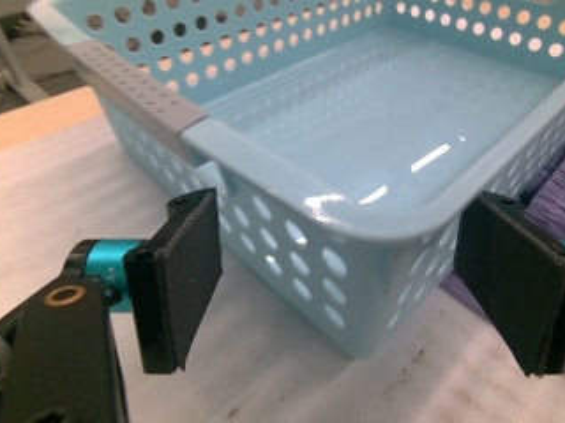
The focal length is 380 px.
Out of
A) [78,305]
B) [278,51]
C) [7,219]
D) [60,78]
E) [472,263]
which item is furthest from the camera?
[60,78]

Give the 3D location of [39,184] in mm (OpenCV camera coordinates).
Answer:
(-134, -15, 220)

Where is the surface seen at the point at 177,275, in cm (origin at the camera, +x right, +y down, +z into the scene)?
(-2.1, 1.3, 7.8)

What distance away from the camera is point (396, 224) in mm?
76

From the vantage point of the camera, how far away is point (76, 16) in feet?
0.646

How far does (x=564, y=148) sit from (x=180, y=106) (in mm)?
215

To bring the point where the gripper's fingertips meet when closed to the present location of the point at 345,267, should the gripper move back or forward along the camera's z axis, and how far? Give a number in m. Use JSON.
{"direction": "back", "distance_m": 0.020}

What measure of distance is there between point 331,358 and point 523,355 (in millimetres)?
86

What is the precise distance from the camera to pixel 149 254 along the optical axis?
0.245ft

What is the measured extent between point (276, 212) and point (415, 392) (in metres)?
0.096

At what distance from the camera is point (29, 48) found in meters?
1.792

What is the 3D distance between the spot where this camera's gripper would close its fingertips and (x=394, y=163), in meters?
0.130

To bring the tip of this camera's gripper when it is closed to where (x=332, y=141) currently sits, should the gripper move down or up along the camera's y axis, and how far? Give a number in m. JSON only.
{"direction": "up", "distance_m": 0.052}

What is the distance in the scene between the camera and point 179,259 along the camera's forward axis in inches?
3.10

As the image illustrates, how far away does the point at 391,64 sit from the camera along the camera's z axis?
30.7 cm

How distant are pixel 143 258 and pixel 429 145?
20.8 cm

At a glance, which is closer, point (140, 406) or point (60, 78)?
point (140, 406)

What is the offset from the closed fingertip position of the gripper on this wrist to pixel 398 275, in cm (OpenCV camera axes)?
(1.1, 0.8, -2.2)

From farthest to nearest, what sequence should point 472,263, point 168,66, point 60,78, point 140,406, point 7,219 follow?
point 60,78, point 168,66, point 7,219, point 140,406, point 472,263

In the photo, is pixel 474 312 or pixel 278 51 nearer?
pixel 474 312

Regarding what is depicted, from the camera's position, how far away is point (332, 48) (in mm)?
324

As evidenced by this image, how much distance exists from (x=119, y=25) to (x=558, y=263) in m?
0.229

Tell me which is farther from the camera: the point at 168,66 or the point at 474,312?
the point at 168,66

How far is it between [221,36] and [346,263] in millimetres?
214

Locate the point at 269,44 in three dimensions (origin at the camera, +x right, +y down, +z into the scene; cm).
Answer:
(-0.9, -12.2, 28.1)

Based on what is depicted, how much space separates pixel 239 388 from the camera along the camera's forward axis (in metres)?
0.144

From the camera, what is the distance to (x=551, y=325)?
70 millimetres
